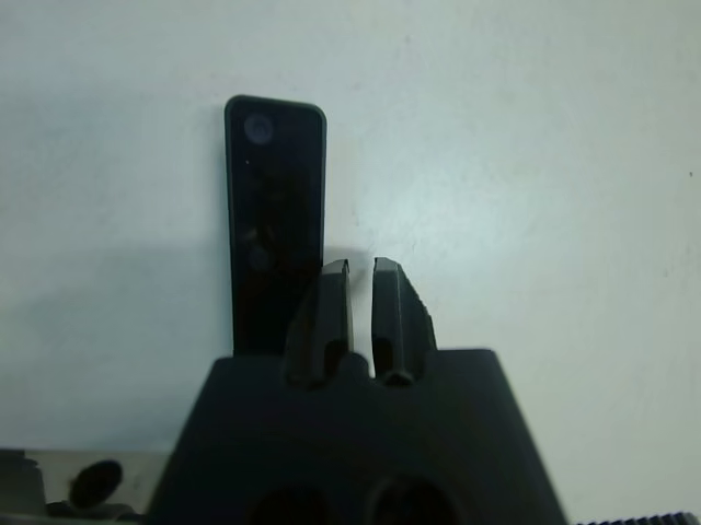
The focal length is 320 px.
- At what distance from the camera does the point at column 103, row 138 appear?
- 0.097 m
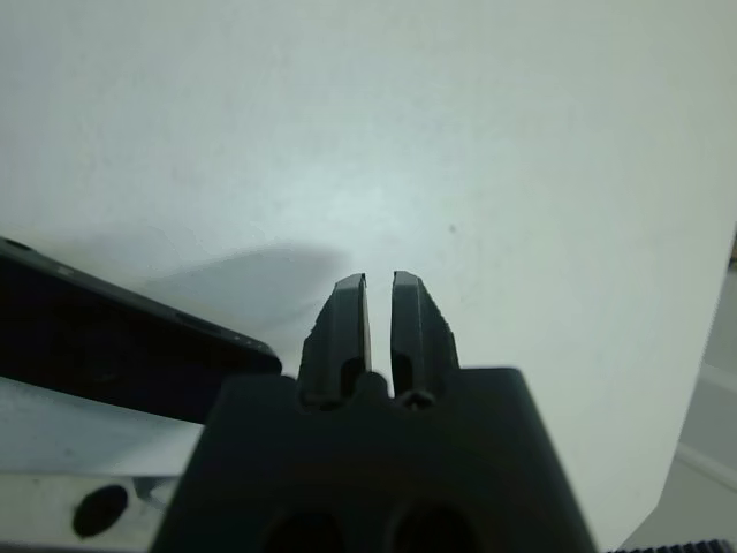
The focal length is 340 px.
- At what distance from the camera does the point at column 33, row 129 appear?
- 0.081 m
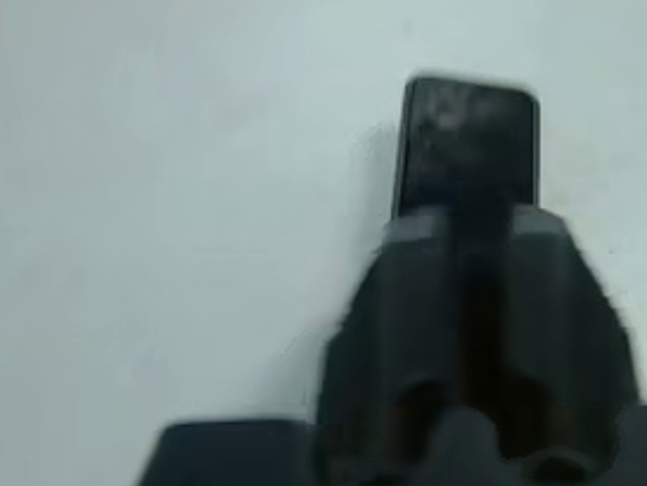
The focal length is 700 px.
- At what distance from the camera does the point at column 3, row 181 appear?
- 0.149 m
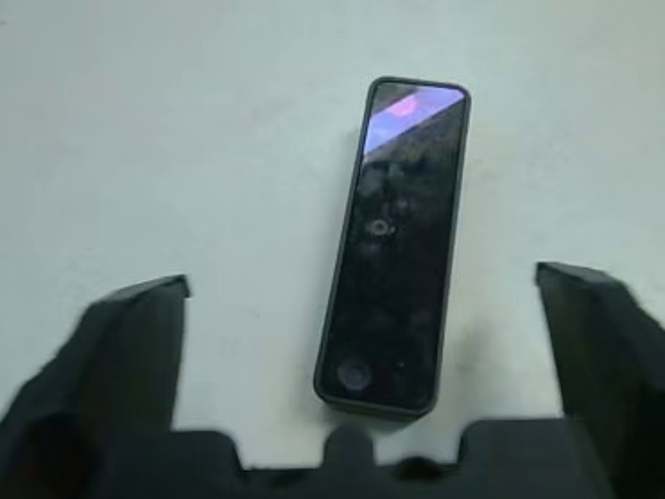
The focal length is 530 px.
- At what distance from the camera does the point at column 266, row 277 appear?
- 0.143 m
